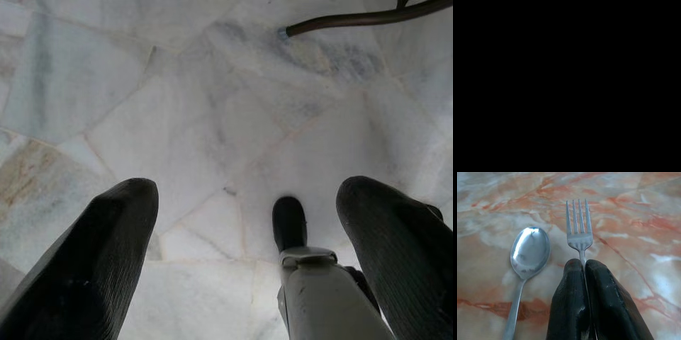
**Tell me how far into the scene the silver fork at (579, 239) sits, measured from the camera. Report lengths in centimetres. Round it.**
about 13 cm

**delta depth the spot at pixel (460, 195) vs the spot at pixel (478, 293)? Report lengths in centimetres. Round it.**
about 12 cm

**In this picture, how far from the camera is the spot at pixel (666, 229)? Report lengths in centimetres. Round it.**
about 17 cm

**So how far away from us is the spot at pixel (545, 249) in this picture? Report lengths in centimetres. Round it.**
about 14 cm

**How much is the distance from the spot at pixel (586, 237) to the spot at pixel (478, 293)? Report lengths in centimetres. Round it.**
about 11 cm

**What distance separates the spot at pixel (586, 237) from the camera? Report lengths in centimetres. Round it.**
about 13 cm

